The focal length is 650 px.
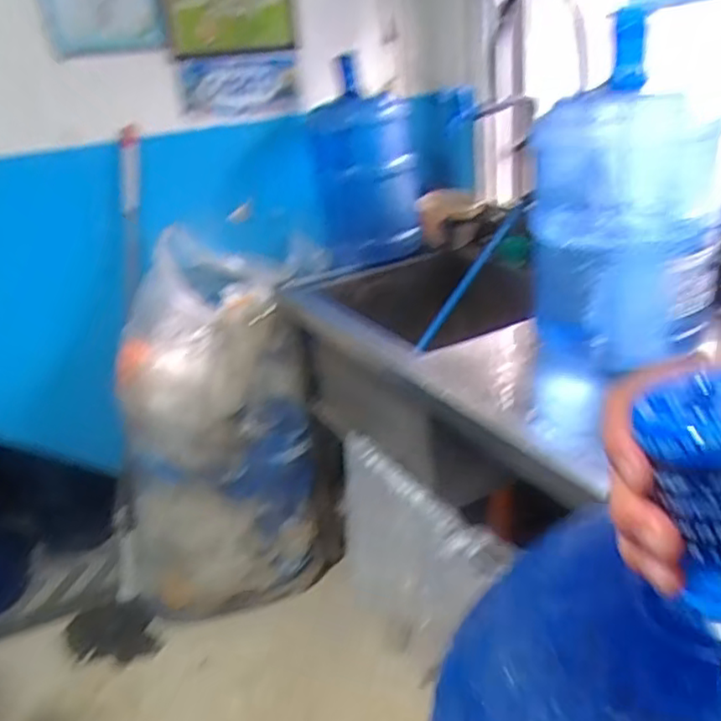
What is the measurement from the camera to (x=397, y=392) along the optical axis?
4.011ft

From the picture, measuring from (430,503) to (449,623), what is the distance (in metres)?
0.20

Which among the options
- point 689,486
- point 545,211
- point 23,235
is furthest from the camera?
point 23,235

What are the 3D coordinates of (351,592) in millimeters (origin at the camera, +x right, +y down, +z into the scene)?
(-23, 593, 1661)

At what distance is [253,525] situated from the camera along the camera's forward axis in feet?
5.45

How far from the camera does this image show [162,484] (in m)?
1.63

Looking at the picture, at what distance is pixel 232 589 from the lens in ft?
5.55

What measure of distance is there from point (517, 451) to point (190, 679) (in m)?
1.12

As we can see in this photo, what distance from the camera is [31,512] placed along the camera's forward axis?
1.97 m

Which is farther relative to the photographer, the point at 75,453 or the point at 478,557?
the point at 75,453

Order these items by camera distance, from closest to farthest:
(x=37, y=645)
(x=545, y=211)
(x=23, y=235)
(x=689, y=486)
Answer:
(x=689, y=486) → (x=545, y=211) → (x=23, y=235) → (x=37, y=645)

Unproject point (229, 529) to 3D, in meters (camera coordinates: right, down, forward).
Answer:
(-0.334, 0.430, 1.653)

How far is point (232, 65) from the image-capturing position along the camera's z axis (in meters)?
1.53

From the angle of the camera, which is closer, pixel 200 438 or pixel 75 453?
pixel 200 438

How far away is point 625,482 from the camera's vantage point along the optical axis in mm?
236

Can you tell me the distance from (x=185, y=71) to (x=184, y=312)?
558 millimetres

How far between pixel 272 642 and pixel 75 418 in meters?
0.76

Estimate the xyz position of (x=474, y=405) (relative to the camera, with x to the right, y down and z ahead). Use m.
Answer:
(0.165, 0.065, 0.948)

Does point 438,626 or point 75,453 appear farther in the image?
point 75,453

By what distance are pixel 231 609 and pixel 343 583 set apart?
0.30 m

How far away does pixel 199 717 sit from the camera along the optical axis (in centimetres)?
147.0

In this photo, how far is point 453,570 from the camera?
1.13 m

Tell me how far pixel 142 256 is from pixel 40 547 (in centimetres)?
107.9
